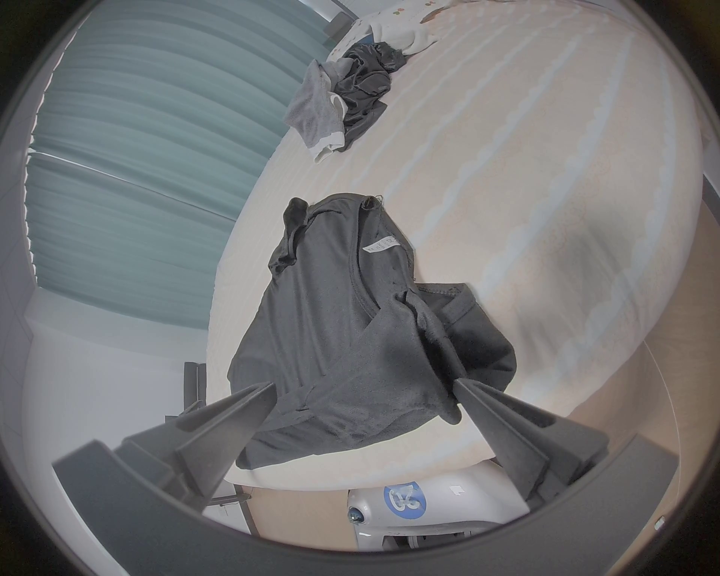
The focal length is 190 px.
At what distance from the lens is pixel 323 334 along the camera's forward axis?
0.236 metres

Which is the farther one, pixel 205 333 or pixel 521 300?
pixel 205 333

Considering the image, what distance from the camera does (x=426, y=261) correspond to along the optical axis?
16.7 centimetres

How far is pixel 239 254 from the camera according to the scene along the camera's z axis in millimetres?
762

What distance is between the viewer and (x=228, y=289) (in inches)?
29.85

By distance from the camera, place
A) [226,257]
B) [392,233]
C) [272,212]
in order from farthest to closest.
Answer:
[226,257] > [272,212] > [392,233]

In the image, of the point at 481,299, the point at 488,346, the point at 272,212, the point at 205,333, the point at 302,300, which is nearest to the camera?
the point at 488,346

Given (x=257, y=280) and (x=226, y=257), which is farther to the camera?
(x=226, y=257)

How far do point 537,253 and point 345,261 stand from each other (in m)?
0.192

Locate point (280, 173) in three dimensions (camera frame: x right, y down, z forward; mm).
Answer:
(-292, -423, 626)

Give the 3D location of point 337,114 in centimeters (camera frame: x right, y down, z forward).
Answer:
(-3.9, -30.9, 27.6)

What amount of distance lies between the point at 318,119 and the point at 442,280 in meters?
0.415

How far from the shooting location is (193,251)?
4.796 ft

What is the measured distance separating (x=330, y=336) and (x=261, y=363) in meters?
0.224

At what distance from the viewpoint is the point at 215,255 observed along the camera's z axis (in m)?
1.609

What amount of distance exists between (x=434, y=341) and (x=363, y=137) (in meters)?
0.350

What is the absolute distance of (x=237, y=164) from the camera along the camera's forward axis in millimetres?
1182

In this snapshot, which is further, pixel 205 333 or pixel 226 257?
pixel 205 333

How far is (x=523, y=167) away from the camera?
0.116 m

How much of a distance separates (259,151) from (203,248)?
1018mm

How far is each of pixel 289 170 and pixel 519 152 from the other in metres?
0.623

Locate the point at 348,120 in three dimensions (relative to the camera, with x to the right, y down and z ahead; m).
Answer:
(-0.020, -0.307, 0.288)

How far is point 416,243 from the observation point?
17.8 cm
